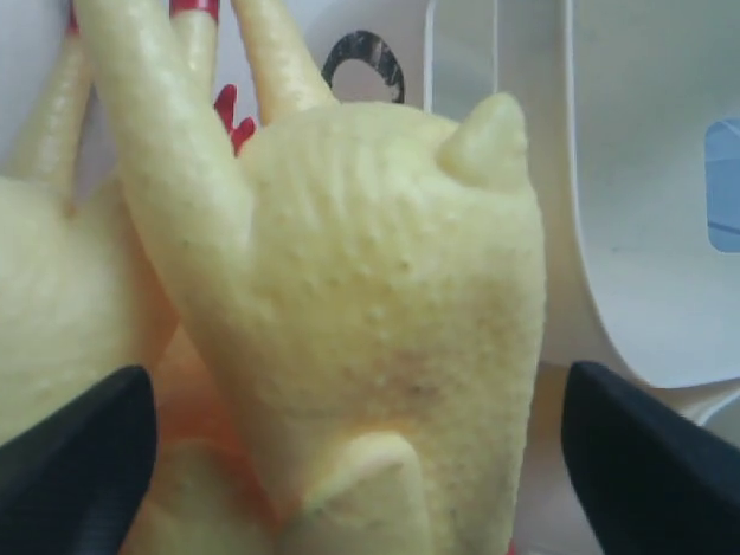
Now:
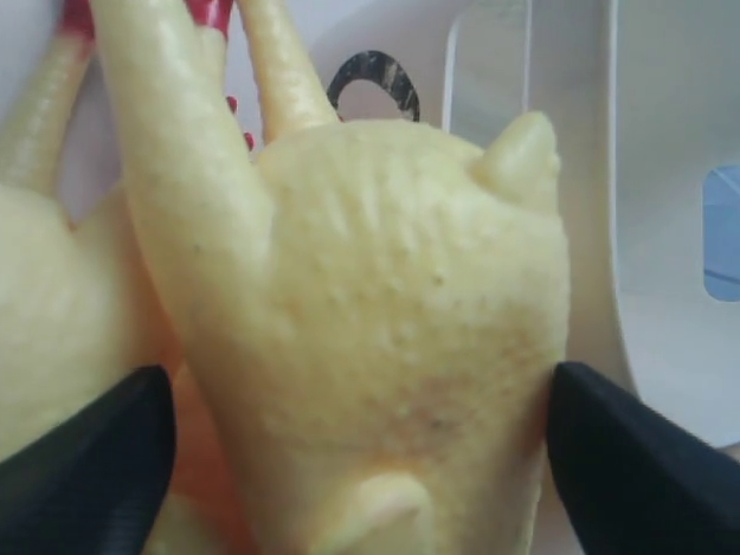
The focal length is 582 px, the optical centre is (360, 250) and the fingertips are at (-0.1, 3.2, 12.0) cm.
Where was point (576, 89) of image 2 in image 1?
[539, 60]
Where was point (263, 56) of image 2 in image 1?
[253, 36]
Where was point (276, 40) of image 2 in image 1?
[266, 20]
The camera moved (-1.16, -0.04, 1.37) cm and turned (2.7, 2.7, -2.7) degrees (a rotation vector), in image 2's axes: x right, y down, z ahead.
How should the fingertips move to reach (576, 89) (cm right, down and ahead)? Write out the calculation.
Match in image 1: (539, 60)
Lens distortion: small
With the camera's turn undone = (539, 60) rotated by (-2.7, -2.7, 2.7) degrees = (515, 100)
Disparity in x = 515 - 576 = -61 px
Pixels from centre = 515 - 360 = 155 px
Depth = (focal length * move right - pixels from centre * move ahead) / disparity = (582 * (-1.16) - 155 * 1.37) / (-61) = (-675.12 - 212.35) / (-61) = -887.47 / (-61) = 14.5 cm
Right of the camera = (x - centre x) * depth / focal length = (576 - 360) * 14.5 / 582 = 5.4 cm
Down from the camera = (y - centre y) * depth / focal length = (89 - 250) * 14.5 / 582 = -4.0 cm
Offset = (right, down, depth) - fingertips = (5.4, -4.0, 14.5) - (-0.1, 3.2, 12.0) = (5.5, -7.2, 2.5) cm
Would the fingertips close on that exact spot? no
